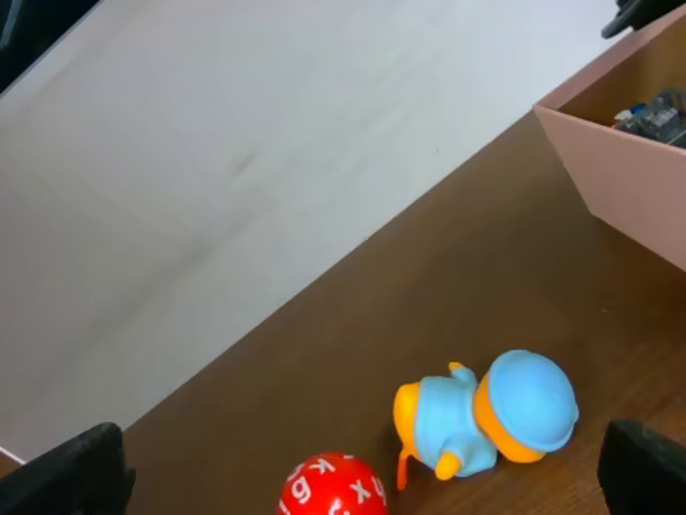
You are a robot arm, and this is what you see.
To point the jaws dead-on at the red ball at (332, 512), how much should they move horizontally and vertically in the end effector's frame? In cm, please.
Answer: 1.9 cm to the left, 15.7 cm down
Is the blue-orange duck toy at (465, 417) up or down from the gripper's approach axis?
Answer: Down
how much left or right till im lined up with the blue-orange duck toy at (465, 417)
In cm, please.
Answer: 5.4 cm to the right
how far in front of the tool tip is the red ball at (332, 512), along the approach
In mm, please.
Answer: 108 mm
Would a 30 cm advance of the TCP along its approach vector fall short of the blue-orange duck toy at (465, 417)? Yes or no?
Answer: No
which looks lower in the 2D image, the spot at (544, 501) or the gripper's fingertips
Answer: The spot at (544, 501)
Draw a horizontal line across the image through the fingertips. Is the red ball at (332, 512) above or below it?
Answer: Below
